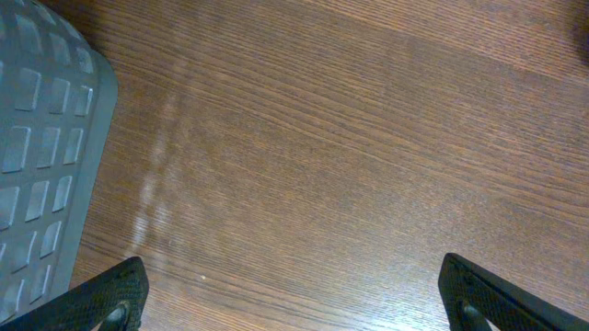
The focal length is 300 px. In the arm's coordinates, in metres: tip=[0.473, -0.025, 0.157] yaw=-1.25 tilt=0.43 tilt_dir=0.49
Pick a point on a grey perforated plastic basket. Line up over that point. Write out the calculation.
Grey perforated plastic basket: pixel (58, 79)
Spot straight below the gripper: (308, 198)
Offset right in the image ≈ -0.153 m
Offset up in the image ≈ 0.082 m
Image right, in the arm's axes = (cos(yaw), sin(yaw)) = (cos(-1.25), sin(-1.25)) = (0.315, -0.949)
Image up, in the arm's axes = (-sin(yaw), cos(yaw)) = (0.949, 0.315)
Move = offset right × image right + offset up × image up = -0.153 × (0.315, -0.949) + 0.082 × (0.949, 0.315) = (0.030, 0.171) m
Goal = tip + move = (0.473, -0.025) + (0.030, 0.171) = (0.503, 0.146) m
Length of the move = √(0.030² + 0.171²) = 0.174 m
Lined up already (within 0.02 m)? 0.174 ≥ 0.02, so no
